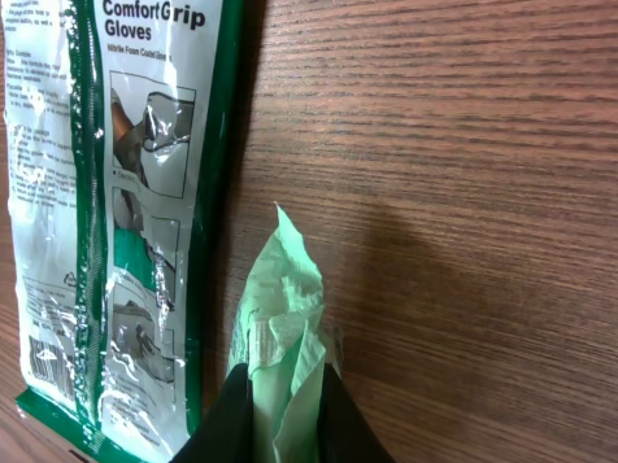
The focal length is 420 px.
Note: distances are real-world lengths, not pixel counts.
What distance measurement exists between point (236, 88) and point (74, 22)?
0.075 metres

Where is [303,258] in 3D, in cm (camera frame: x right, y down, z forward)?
(-0.2, 0.7, 10.7)

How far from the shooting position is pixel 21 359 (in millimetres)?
238

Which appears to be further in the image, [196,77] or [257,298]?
[196,77]

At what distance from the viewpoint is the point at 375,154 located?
0.422 ft

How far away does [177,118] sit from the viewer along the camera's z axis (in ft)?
0.461

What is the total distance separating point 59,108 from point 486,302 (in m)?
0.185

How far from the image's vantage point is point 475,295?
125 mm

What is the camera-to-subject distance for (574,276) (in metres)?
0.112

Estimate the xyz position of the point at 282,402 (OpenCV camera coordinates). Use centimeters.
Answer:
(-0.5, 3.0, 7.3)

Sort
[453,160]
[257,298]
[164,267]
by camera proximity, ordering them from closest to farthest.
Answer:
1. [257,298]
2. [453,160]
3. [164,267]

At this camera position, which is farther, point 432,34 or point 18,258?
point 18,258

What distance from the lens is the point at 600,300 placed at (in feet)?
0.362

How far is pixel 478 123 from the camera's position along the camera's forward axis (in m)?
0.114

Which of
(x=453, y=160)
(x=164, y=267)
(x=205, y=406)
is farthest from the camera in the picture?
(x=205, y=406)

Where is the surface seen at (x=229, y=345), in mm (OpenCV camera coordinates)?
(-34, 49, 179)

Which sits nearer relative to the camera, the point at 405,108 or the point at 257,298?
the point at 257,298

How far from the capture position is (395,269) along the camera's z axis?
5.30 inches

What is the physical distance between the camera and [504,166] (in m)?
0.113

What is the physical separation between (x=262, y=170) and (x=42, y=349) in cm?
17.5

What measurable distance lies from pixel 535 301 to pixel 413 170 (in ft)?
0.161

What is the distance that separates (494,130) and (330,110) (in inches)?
1.87
